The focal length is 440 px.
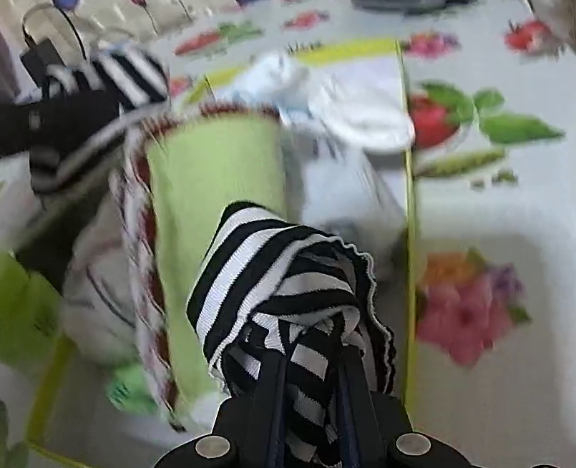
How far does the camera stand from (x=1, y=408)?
0.680ft

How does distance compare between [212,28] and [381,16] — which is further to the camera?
[212,28]

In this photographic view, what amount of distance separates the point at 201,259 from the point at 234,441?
0.223 feet

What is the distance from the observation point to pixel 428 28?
357 millimetres

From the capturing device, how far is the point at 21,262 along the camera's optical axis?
0.716 ft

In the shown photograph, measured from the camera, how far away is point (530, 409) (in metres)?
0.130

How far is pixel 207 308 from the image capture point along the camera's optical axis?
0.385ft

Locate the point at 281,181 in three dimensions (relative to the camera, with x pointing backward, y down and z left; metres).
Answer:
(-0.142, -0.017, 0.002)

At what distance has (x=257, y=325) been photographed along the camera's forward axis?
111mm

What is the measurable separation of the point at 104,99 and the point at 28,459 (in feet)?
0.594

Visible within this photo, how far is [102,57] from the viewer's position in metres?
0.161

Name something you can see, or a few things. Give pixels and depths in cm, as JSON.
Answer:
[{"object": "shallow yellow-green-edged cardboard box", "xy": [409, 228], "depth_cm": 16.6}]

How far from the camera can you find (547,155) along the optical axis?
207 millimetres

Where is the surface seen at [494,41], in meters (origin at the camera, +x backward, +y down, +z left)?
(-0.310, -0.161, -0.169)

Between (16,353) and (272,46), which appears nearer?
(16,353)

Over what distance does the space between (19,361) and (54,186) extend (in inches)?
4.64

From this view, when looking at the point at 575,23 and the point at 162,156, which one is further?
the point at 575,23

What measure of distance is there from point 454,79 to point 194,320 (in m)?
0.256
